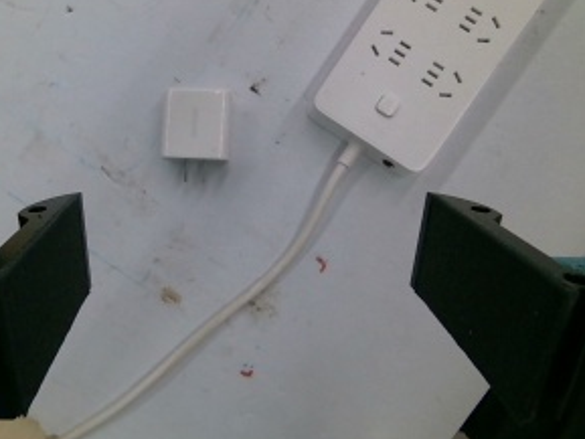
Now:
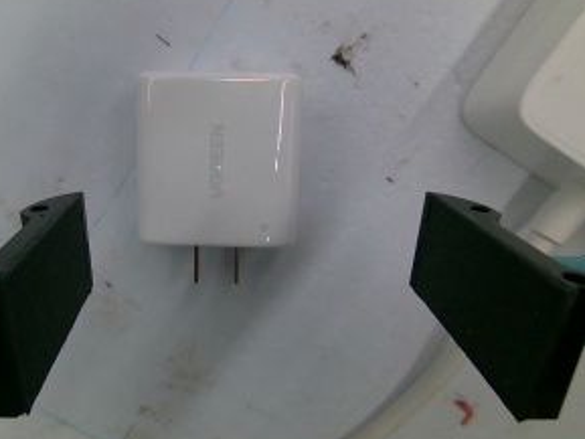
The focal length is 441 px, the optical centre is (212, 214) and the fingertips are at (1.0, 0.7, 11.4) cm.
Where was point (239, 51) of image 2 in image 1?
[210, 85]
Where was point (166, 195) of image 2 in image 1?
[174, 135]
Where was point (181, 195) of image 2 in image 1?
[179, 135]
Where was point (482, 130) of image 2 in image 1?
[314, 119]
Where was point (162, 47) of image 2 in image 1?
[177, 82]
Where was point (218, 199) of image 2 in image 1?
[195, 137]
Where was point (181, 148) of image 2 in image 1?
[181, 117]
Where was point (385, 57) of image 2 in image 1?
[273, 89]
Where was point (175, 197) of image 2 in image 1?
[177, 136]
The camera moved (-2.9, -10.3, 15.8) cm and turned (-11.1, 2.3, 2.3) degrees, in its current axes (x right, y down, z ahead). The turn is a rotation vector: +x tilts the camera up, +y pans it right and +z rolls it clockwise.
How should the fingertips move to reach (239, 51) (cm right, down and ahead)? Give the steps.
Same point in image 1: (210, 85)
Lens distortion: small
With the camera's turn undone = (210, 85) rotated by (11.1, -2.3, -2.3) degrees = (184, -14)
Shift in y = -14 - 51 = -65 px
Pixels from centre = -14 - 214 = -228 px
Depth = (focal length * move down - pixels from centre * move ahead) / shift = (441 * (-10.3) - (-228) * 15.8) / (-65) = (-4542.3 - (-3602.4)) / (-65) = -939.9 / (-65) = 14.5 cm
Right of the camera = (x - centre x) * depth / focal length = (239 - 212) * 14.5 / 441 = 0.9 cm
Down from the camera = (y - centre y) * depth / focal length = (51 - 214) * 14.5 / 441 = -5.4 cm
Offset = (right, down, depth) - fingertips = (0.9, -5.4, 14.5) - (1.0, 0.7, 11.4) = (-0.1, -6.1, 3.1) cm
Would the fingertips close on that exact spot? no
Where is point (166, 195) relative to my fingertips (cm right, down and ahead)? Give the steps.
Same point in image 1: (174, 135)
Lens distortion: small
With the camera's turn undone = (174, 135) rotated by (11.1, -2.3, -2.3) degrees = (148, 44)
Shift in y = 44 - 195 = -151 px
Pixels from centre = 44 - 214 = -170 px
Depth = (focal length * move down - pixels from centre * move ahead) / shift = (441 * (-10.3) - (-170) * 15.8) / (-151) = (-4542.3 - (-2686)) / (-151) = -1856.3 / (-151) = 12.3 cm
Right of the camera = (x - centre x) * depth / focal length = (166 - 212) * 12.3 / 441 = -1.3 cm
Down from the camera = (y - centre y) * depth / focal length = (195 - 214) * 12.3 / 441 = -0.5 cm
Offset = (right, down, depth) - fingertips = (-1.3, -0.5, 12.3) - (1.0, 0.7, 11.4) = (-2.3, -1.2, 0.9) cm
Would the fingertips close on that exact spot? maybe
